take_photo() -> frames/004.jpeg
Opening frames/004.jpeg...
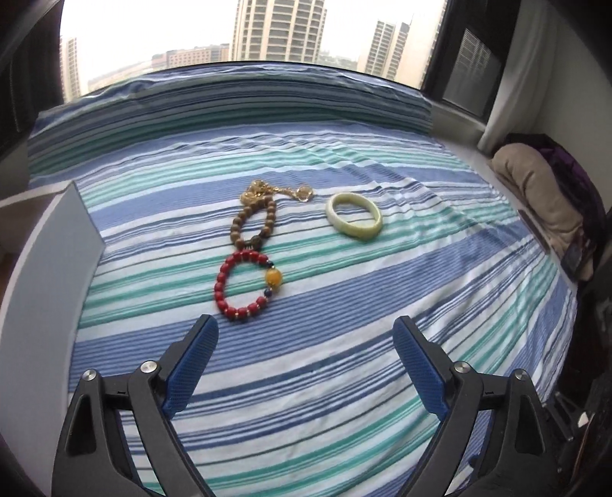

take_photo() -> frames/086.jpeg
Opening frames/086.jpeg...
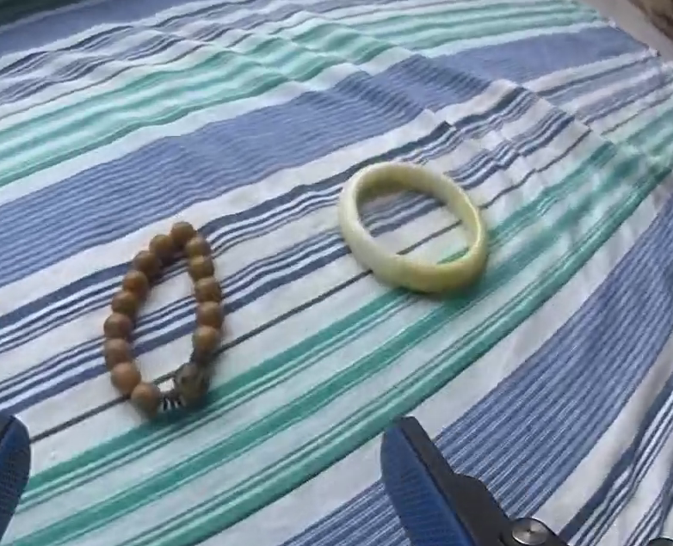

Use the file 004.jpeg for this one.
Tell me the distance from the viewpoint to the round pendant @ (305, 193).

31.5 cm.

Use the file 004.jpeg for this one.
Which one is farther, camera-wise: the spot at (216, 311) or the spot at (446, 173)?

The spot at (446, 173).

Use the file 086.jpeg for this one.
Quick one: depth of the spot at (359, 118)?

31.5 cm.

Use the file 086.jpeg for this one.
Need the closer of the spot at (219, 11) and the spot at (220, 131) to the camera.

The spot at (220, 131).

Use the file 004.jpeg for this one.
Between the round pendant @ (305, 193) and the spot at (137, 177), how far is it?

27.2 cm.

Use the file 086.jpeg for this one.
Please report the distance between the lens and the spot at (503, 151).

32.3 cm.

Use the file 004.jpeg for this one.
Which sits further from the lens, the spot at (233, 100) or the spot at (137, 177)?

The spot at (233, 100).

